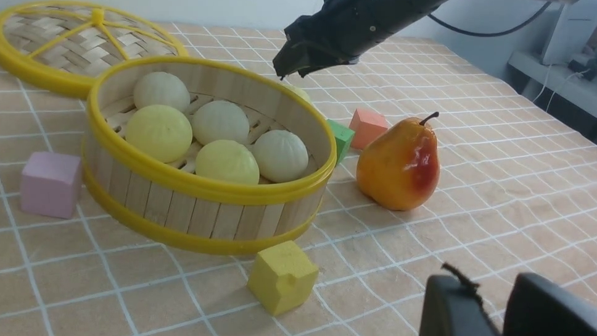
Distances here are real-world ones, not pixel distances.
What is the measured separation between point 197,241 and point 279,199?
7.1cm

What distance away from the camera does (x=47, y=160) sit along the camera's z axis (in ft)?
1.34

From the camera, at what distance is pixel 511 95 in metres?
1.03

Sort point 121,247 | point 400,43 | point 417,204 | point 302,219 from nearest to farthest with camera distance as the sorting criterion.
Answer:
point 121,247 < point 302,219 < point 417,204 < point 400,43

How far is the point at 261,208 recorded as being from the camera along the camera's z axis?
0.42 m

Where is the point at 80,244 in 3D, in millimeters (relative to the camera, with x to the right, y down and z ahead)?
(-158, 56, 396)

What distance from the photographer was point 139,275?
0.39 metres

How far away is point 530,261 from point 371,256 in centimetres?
18.2

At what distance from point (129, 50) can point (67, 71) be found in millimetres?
82

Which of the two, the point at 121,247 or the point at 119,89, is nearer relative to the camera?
the point at 121,247

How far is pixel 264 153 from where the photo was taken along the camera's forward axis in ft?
1.59

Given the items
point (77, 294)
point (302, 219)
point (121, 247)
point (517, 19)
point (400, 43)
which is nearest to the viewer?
point (77, 294)

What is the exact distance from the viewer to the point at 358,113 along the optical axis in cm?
65.8

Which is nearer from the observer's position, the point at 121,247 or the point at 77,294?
the point at 77,294

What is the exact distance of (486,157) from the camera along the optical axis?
752 millimetres

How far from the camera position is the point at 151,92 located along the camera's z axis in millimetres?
504

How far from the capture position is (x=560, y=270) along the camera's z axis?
571mm

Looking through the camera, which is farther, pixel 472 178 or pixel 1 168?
pixel 472 178

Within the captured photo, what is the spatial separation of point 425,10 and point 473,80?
566mm

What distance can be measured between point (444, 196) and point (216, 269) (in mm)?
309

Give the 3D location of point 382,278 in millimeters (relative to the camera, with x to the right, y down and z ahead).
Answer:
(71, 93, 472)

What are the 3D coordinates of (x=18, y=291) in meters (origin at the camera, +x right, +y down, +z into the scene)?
(-0.178, 0.079, 0.346)

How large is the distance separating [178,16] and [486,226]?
0.51 meters
